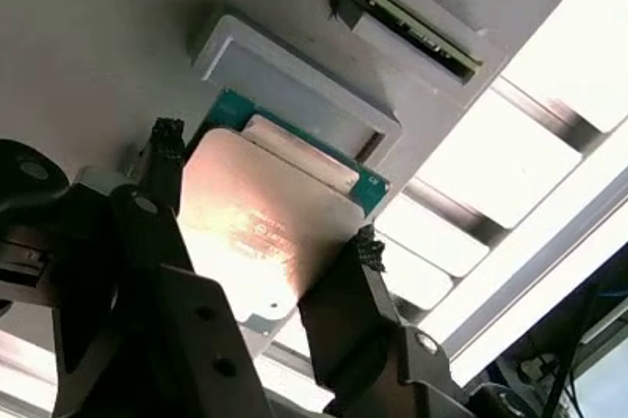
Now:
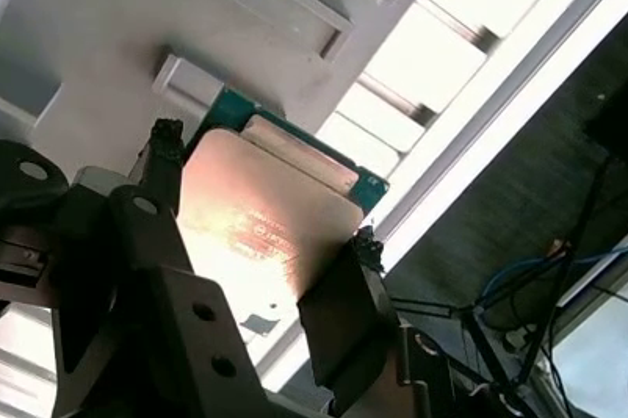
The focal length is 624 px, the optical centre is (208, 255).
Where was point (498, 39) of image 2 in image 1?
[600, 135]
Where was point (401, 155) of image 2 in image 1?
[454, 279]
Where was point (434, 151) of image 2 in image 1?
[499, 274]
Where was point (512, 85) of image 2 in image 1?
[613, 193]
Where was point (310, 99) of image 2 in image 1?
hidden
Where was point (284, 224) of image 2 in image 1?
moved
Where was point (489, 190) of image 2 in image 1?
hidden
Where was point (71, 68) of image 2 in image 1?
out of view
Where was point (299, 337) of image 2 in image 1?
out of view
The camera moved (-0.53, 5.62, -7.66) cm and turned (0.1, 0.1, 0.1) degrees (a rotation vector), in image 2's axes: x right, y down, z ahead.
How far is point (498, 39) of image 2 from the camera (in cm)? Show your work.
Same point in image 1: (600, 135)
Lens distortion: small
Without the rotation = (600, 135) rotated by (-0.1, -0.1, -0.1) degrees = (598, 136)
Parallax in x = 598 - 498 = 100 px
Pixels from centre = 598 - 208 = 390 px
Depth = (focal length * move right - pixels from centre * move ahead) / parallax = (624 * (-0.53) - 390 * (-7.66)) / 100 = (-330.72 - (-2987.4)) / 100 = 2656.68 / 100 = 26.6 cm
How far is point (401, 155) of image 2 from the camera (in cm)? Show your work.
Same point in image 1: (454, 279)
Lens distortion: small
Without the rotation = (454, 279) rotated by (-0.1, -0.1, -0.1) degrees = (453, 280)
Parallax in y = 280 - 155 = 125 px
Pixels from centre = 280 - 255 = 25 px
Depth = (focal length * move down - pixels from centre * move ahead) / parallax = (624 * 5.62 - 25 * (-7.66)) / 125 = (3506.88 - (-191.5)) / 125 = 3698.38 / 125 = 29.6 cm
